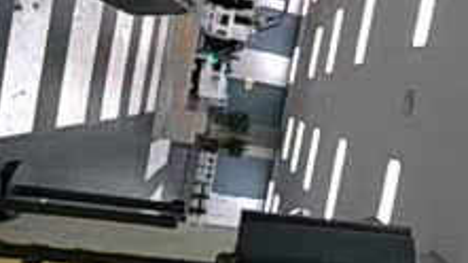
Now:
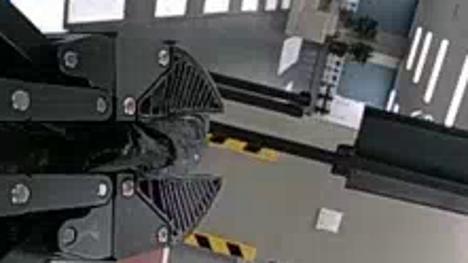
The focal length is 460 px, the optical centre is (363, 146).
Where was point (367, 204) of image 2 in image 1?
out of view
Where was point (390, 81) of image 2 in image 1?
[267, 172]
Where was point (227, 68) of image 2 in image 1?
[84, 182]
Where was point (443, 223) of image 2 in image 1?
out of view
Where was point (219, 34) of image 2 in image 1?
[75, 147]
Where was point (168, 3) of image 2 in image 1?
[11, 121]
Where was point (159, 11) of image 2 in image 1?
[0, 132]
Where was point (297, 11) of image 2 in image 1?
[163, 113]
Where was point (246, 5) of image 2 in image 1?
[106, 113]
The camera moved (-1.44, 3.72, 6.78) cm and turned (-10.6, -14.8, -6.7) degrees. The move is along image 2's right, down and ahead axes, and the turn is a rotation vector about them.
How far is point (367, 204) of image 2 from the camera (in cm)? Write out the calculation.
In image 1: out of view, so can't triangulate
Depth ≈ 248.0 cm
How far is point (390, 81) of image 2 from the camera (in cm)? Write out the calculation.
In image 1: (267, 172)
Lens distortion: small
Without the rotation = (267, 172) rotated by (10.6, 14.8, 6.7) degrees = (390, 82)
Disparity in y = 82 − 81 = 1 px, too small to triangulate
Depth ≈ 1283.7 cm
